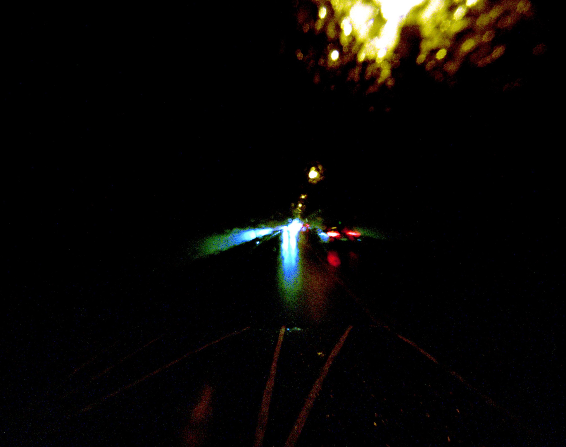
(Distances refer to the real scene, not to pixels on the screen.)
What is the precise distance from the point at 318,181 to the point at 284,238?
8.58m

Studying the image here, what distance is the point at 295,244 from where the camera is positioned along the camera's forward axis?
608 inches

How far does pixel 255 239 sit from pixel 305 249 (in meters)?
8.42

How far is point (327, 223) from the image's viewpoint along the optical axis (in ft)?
123

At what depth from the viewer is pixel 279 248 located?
1333 cm

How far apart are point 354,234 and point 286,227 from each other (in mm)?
32860

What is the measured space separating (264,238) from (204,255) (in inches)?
518

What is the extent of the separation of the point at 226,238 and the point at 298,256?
4.87m

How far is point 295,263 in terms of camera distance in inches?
327

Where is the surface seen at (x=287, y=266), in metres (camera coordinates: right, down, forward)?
(0.12, 1.61, 7.84)

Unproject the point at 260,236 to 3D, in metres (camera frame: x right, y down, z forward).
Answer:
(-2.82, 1.33, 23.50)

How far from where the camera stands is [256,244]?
580 inches

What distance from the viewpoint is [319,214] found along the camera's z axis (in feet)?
162

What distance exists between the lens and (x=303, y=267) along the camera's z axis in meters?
7.37

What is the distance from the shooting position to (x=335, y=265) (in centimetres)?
759

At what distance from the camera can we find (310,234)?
26.4m

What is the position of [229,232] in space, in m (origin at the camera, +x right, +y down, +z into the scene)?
(-3.49, 0.43, 12.68)
